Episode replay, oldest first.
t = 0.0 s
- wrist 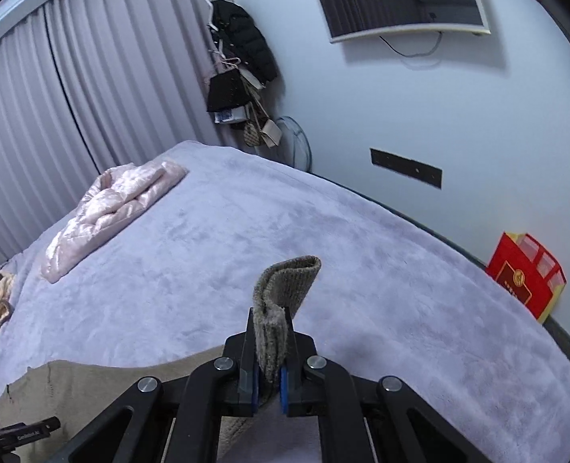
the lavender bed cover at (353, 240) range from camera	30.5 centimeters
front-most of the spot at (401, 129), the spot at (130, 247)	the spot at (130, 247)
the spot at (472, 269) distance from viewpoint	22.4 centimeters
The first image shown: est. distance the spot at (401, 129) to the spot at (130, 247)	107.4 centimeters
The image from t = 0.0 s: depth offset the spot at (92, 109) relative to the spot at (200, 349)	90.0 centimeters
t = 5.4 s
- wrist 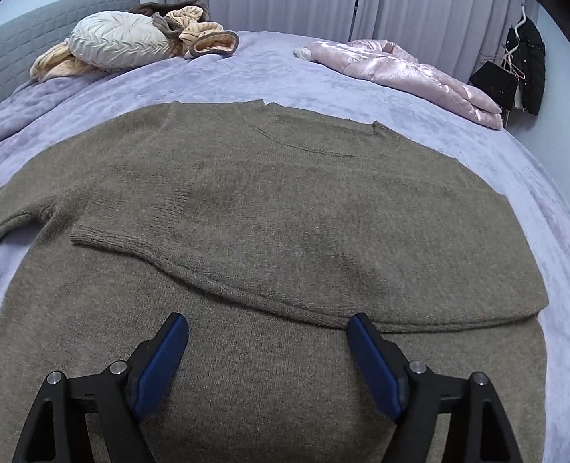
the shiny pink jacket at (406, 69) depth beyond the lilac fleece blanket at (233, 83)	11.7 centimeters
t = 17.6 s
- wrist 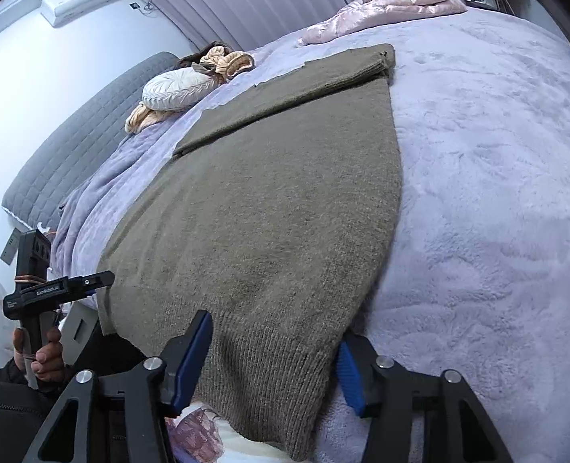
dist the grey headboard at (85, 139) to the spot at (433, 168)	153.9 centimeters
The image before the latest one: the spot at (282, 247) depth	12.6 centimeters
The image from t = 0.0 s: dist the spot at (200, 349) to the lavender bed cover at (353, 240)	22.3 centimeters
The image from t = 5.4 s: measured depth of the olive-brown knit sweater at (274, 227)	13.7 centimeters
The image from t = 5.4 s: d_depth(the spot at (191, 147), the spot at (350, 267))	6.8 centimeters
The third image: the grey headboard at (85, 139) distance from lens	96.7 centimeters
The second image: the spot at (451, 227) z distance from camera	15.9 centimeters
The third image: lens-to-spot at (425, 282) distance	8.8 centimeters
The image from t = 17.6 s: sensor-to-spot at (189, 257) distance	17.6 centimeters
